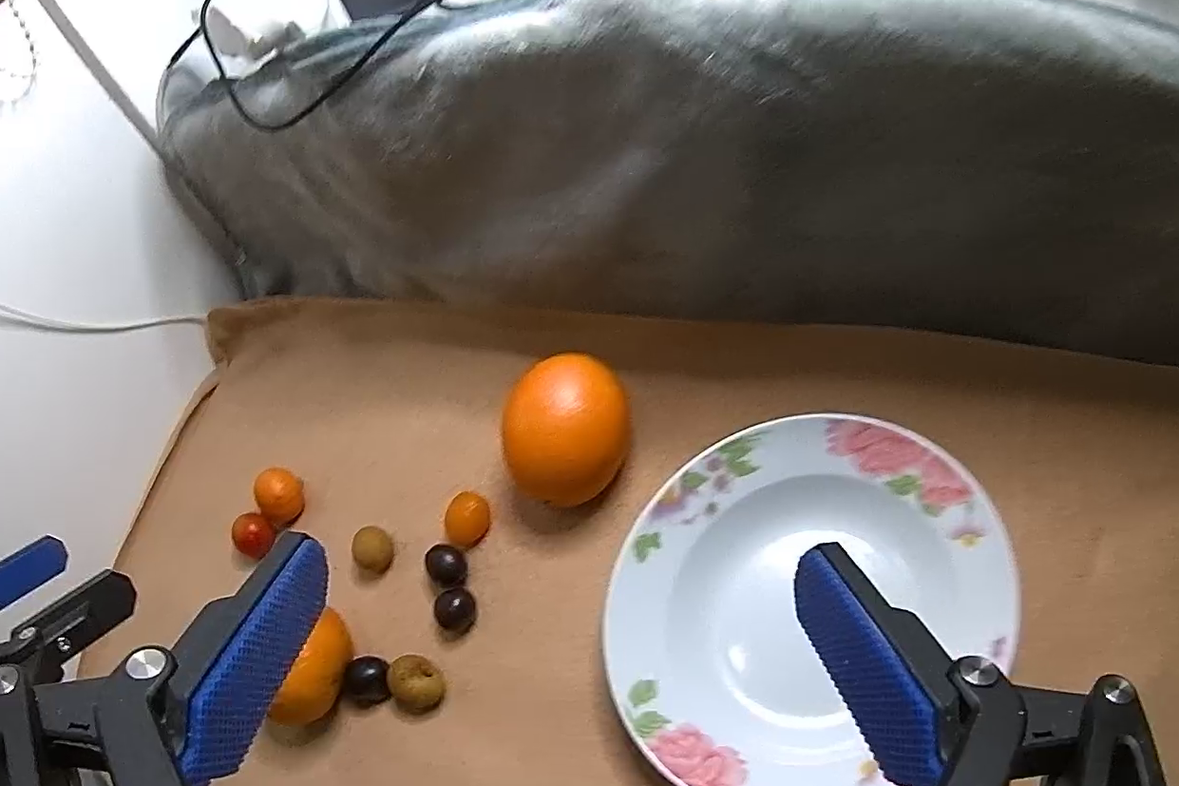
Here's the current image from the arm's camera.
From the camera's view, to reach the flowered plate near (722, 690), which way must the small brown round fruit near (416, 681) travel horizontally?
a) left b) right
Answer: b) right
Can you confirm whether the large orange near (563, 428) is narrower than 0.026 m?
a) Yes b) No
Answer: b) No
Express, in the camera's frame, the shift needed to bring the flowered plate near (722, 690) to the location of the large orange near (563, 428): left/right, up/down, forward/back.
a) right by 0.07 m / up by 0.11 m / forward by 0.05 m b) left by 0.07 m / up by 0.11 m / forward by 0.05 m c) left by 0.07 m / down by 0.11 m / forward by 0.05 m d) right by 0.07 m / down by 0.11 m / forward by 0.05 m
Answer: b) left by 0.07 m / up by 0.11 m / forward by 0.05 m
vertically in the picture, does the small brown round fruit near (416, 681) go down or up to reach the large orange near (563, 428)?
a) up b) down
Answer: a) up
